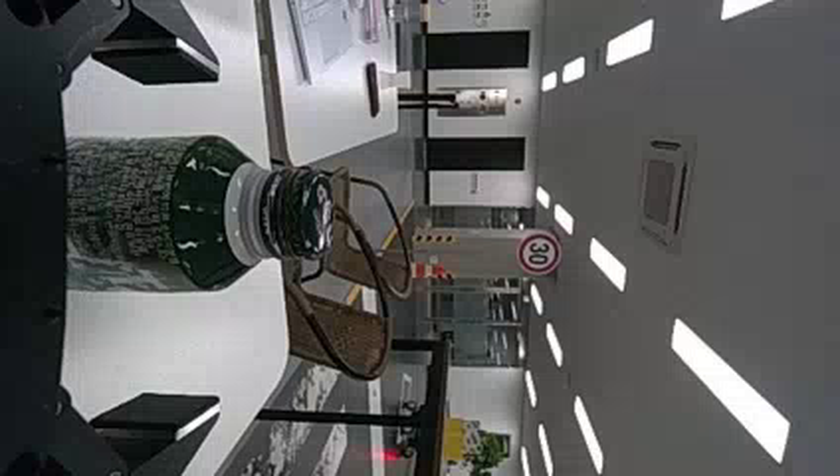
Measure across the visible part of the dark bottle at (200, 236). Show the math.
Physical size: about 6.2 cm
Edges: (200, 137), (200, 290)
Size in pixels = 290 - 137 = 153 px
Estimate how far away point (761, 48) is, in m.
2.482
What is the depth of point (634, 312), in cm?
421.5
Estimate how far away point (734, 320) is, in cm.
273.0
